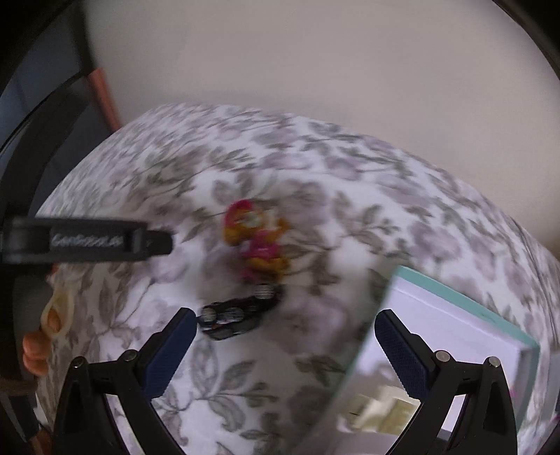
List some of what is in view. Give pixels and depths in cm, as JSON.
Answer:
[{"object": "teal-rimmed white box", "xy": [466, 301], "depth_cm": 13.2}, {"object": "small black toy car", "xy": [238, 312], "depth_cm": 14.2}]

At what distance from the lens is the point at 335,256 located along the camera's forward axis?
0.638 ft

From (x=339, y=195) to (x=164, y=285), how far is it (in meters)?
0.21

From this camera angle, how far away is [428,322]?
5.87 inches

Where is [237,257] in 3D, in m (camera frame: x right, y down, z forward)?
(-0.044, 0.010, 0.200)

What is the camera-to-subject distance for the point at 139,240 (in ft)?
0.27

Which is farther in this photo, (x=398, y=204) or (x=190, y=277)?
(x=398, y=204)

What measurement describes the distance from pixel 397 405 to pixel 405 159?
315 mm

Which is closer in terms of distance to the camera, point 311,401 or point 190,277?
point 311,401

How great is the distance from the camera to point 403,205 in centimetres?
22.3

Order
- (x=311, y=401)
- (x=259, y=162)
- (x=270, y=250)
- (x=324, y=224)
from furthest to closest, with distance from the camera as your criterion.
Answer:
(x=259, y=162), (x=324, y=224), (x=270, y=250), (x=311, y=401)

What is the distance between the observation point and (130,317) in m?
0.17

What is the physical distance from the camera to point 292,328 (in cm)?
16.2

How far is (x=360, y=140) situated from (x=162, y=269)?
32.9 cm

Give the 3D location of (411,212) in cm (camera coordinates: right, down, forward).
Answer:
(14.8, -4.0, 21.7)

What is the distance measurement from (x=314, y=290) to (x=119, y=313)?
8.01 inches

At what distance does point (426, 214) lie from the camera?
0.21 m

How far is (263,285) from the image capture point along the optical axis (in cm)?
14.9
